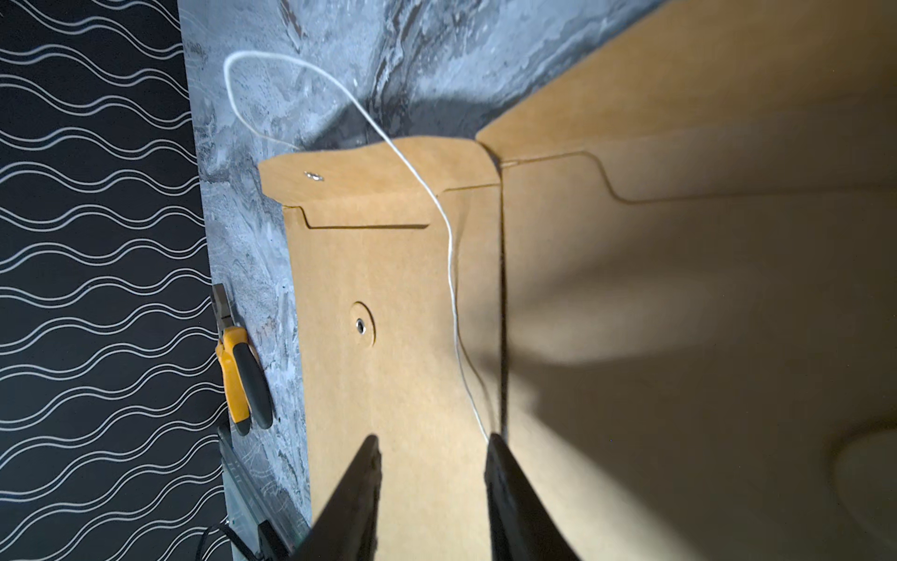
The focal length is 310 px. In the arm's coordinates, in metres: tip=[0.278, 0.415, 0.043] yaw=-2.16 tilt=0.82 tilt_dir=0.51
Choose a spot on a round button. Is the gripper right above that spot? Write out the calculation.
Round button: at (361, 325)
Going straight down, the gripper lands at: (495, 411)
Error right in the picture ≈ -0.085 m
Error up in the picture ≈ 0.014 m
Picture right, in the arm's axes = (cos(yaw), sin(yaw)) = (cos(-2.16), sin(-2.16)) = (-0.556, -0.831)
Picture up, in the arm's axes = (-sin(yaw), cos(yaw)) = (0.831, -0.556)
Move = error right × picture right + error up × picture up = -0.085 × (-0.556, -0.831) + 0.014 × (0.831, -0.556) = (0.059, 0.063) m
New position = tip + move = (0.278, 0.415) + (0.059, 0.063) = (0.337, 0.478) m
Distance to move = √(0.059² + 0.063²) = 0.086 m
Lined up (within 0.02 m)? 0.086 ≥ 0.02, so no
